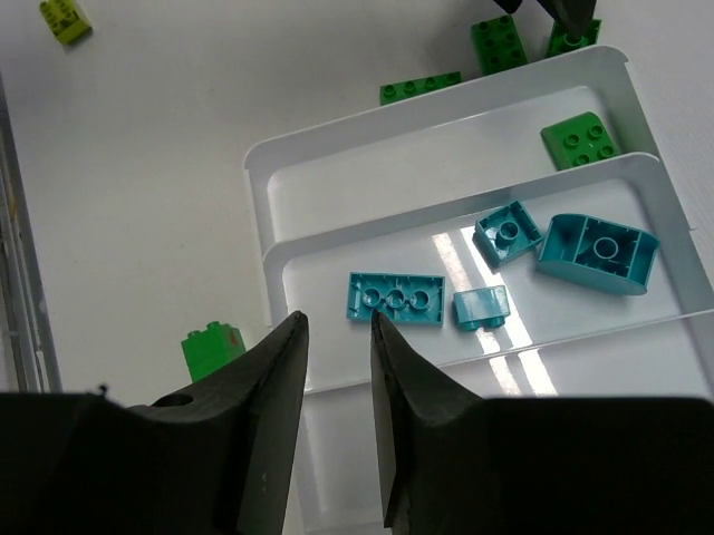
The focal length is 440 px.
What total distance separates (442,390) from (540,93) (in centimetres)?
31.0

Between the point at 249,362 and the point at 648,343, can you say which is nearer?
the point at 249,362

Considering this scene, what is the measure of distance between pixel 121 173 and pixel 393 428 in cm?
40.3

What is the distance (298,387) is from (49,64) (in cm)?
49.3

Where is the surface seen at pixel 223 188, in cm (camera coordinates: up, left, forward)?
(7.1, 11.2, 36.5)

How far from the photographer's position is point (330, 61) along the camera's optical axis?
0.372m

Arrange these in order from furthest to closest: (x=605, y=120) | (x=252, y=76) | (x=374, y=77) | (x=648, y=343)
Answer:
(x=252, y=76)
(x=374, y=77)
(x=605, y=120)
(x=648, y=343)

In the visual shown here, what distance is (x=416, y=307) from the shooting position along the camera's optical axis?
0.289 m

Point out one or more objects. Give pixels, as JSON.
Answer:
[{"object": "lime brick", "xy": [65, 17]}]

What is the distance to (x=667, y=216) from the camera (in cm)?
27.0

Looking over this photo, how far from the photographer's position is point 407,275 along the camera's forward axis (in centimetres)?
29.0

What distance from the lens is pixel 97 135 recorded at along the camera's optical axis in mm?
404

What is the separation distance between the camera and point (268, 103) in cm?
37.5

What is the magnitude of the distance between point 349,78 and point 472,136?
11.6 cm

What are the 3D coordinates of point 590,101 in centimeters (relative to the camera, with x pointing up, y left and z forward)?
(12.6, -17.1, 31.8)

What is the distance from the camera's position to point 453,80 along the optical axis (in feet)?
1.100

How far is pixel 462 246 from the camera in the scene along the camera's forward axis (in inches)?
12.25

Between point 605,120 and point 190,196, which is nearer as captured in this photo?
point 605,120
